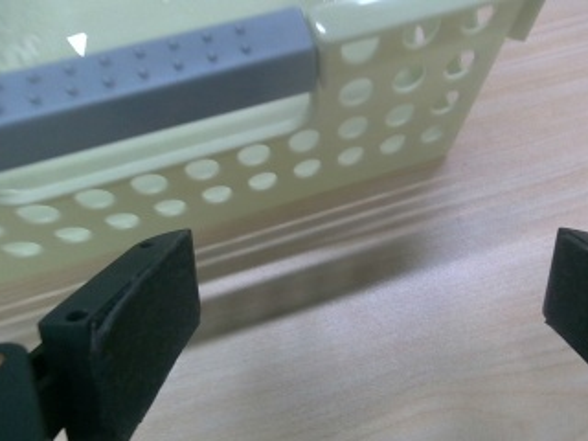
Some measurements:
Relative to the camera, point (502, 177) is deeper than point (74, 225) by 2.7 cm.
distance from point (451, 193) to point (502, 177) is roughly 2.2 cm
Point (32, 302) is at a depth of 14.6 cm.
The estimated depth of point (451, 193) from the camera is 14.8 cm.
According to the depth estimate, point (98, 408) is 6.3 cm from the camera.
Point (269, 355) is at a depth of 13.0 cm.
